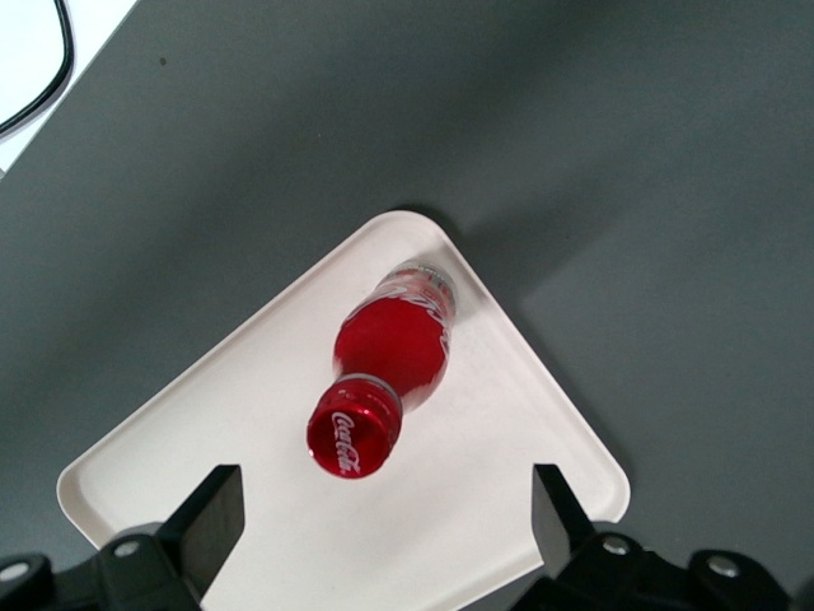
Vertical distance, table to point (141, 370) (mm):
0
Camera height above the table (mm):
309
